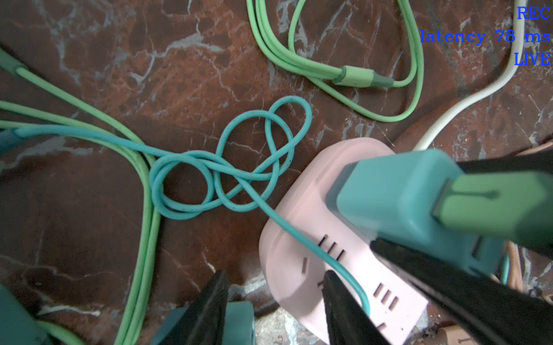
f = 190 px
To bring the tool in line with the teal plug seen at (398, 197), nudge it right.
